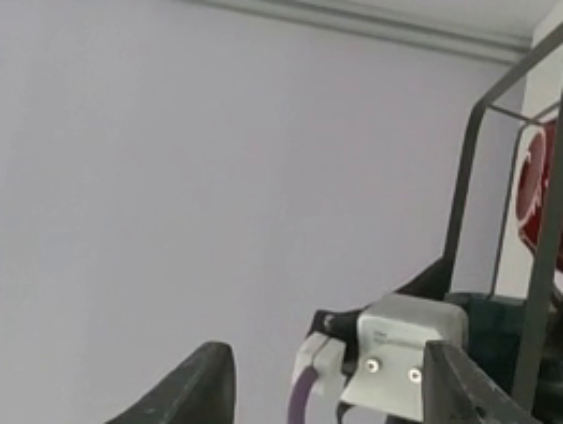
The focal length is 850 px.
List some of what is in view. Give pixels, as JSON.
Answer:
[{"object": "rack", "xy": [525, 119]}]

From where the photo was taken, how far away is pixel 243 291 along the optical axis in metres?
0.98

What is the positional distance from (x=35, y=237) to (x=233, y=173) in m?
0.24

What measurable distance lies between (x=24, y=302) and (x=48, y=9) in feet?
1.13

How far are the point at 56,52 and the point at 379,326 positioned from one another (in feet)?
2.56

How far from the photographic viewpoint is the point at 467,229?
3.205ft

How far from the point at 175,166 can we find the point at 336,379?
2.198 feet

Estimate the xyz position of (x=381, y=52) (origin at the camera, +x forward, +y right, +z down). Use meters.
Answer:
(1.013, 0.121, -0.191)

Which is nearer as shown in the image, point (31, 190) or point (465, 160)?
point (465, 160)

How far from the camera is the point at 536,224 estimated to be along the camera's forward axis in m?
0.42

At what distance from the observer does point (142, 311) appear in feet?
3.22

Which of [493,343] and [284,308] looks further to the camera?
[284,308]

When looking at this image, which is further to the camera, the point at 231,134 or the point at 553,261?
the point at 231,134

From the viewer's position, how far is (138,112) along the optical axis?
3.313 ft

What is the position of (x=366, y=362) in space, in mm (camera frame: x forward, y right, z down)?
(348, 36, 63)

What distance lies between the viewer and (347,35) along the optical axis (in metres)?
1.02

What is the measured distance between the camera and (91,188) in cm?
100.0

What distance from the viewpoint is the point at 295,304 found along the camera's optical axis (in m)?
0.98
